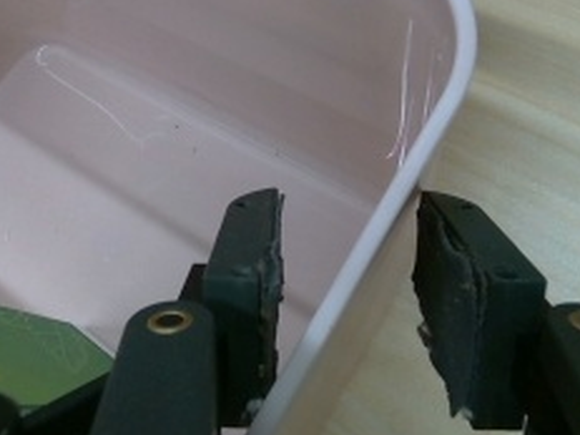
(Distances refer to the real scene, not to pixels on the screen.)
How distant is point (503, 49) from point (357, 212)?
9.2 cm

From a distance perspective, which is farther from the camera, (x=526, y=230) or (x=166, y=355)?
(x=526, y=230)

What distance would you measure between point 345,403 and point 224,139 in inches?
4.49

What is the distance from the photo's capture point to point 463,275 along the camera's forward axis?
7.9 cm

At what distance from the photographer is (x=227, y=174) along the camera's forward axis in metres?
0.224

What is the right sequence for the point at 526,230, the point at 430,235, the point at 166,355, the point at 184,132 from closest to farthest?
the point at 166,355, the point at 430,235, the point at 526,230, the point at 184,132

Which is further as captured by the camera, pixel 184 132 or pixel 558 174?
pixel 184 132

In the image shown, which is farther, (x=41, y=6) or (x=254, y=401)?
(x=41, y=6)

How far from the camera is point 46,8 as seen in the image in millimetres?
248

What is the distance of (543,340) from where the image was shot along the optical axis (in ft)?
0.229

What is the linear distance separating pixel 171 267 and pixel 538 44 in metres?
0.173

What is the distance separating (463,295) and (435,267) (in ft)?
0.038

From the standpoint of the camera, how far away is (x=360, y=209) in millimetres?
211

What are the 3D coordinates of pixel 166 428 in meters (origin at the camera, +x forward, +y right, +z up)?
(0.055, -0.012, -0.021)

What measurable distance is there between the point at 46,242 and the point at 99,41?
9.4 centimetres

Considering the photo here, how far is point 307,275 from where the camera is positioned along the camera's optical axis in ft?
0.669

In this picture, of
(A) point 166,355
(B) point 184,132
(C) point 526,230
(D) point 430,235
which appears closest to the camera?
(A) point 166,355

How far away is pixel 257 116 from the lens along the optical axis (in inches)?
8.73

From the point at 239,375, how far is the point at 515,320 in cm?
3.9

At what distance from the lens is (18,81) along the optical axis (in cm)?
25.8

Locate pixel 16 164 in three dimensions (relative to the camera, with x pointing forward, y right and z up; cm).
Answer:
(24.2, -12.1, 2.3)

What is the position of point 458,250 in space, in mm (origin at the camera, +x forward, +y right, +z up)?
(83, 26, -5)

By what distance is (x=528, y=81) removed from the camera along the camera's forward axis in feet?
0.704
